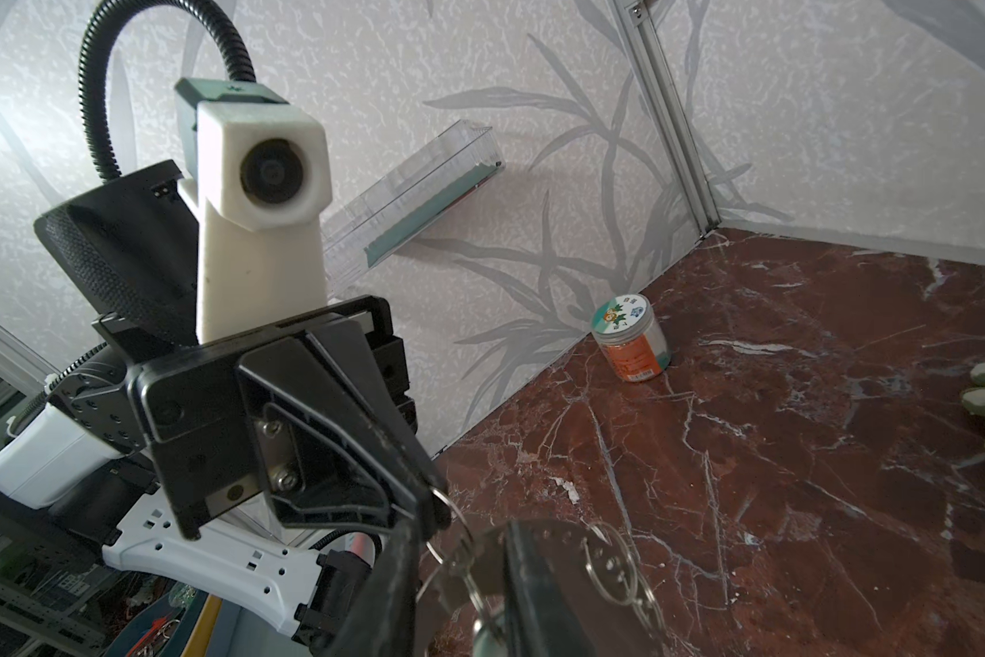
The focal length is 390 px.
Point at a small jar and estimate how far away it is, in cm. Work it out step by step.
Pixel: (628, 334)
Endpoints: (603, 351), (658, 326)
Span in pixels = sqrt((658 - 603)^2 + (351 - 326)^2) = 60 px
True span ≈ 7.7 cm
Depth = focal length * true span / span in pixels = 390 * 7.7 / 60 = 50.0 cm
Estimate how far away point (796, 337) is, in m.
0.458
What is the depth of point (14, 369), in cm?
57.6
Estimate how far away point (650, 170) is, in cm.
70.8
